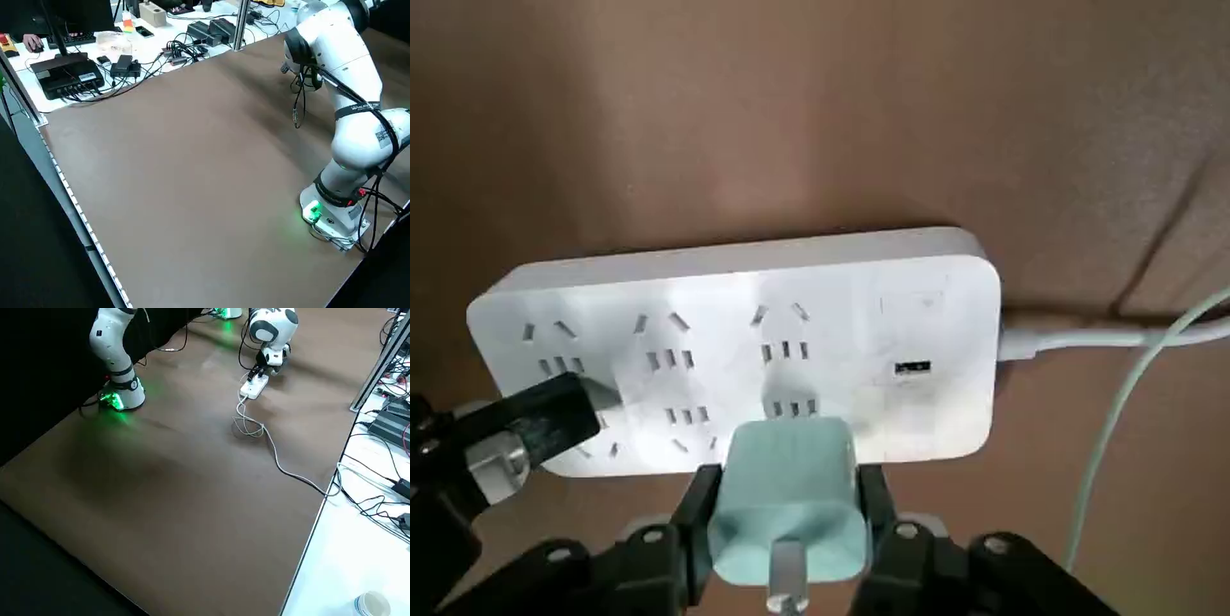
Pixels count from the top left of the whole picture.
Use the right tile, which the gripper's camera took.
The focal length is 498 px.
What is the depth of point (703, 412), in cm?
18.6
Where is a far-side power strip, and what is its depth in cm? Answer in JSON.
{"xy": [932, 415], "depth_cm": 18.5}
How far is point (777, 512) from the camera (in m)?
0.13
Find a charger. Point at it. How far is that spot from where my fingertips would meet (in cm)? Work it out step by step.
Where the fingertips would meet: pixel (795, 484), depth ~ 15.6 cm
Charger: pixel (790, 449), depth ~ 14.4 cm
Ahead = object depth - fingertip depth = 14.4 - 15.6 = -1.2 cm
Right of the fingertips ~ -0.1 cm
Down from the fingertips ~ -1.4 cm
Distance = sqrt(ahead**2 + right**2 + down**2) = sqrt((-1.2)**2 + (-0.1)**2 + (-1.4)**2) = 1.8 cm
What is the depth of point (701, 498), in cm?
12.6
